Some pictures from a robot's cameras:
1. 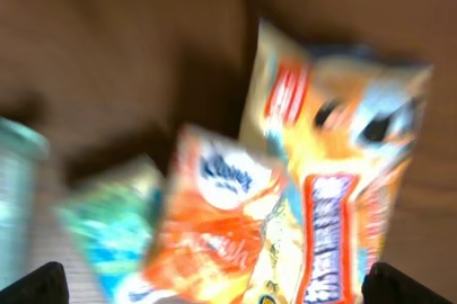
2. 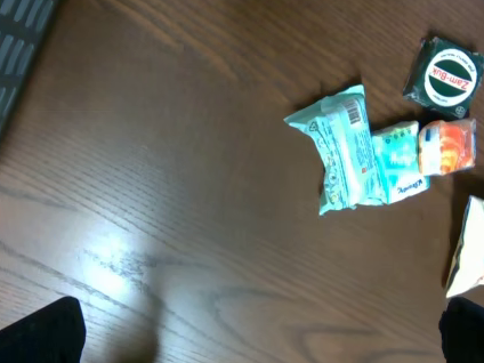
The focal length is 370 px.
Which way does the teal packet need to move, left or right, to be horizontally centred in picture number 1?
Right.
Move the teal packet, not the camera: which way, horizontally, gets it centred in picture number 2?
Left.
